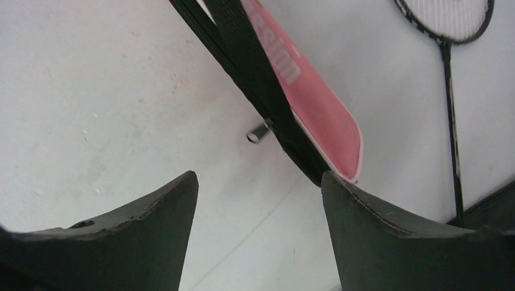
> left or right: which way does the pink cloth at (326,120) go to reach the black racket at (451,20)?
right
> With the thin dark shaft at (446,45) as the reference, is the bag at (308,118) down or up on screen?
down
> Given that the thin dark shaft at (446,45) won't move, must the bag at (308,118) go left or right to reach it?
right
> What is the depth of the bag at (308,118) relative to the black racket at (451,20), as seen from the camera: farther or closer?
closer
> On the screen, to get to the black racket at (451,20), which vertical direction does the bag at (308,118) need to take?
up
